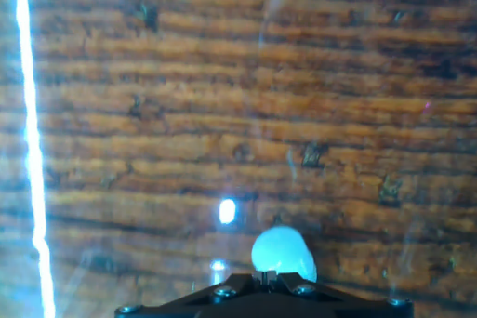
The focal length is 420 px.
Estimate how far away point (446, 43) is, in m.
0.324
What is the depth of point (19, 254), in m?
0.420
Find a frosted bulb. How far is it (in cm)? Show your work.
Position in the image: (282, 255)
Opposite edges: (254, 244), (312, 256)
Apparent size = √((312 − 254)² + (256 − 244)²) = 59 px
Real size ≈ 5.1 cm
Distance from the camera = focal length × real size / apparent size = 420 × 5.1 / 59 = 36.3 cm
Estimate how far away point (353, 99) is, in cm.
34.3
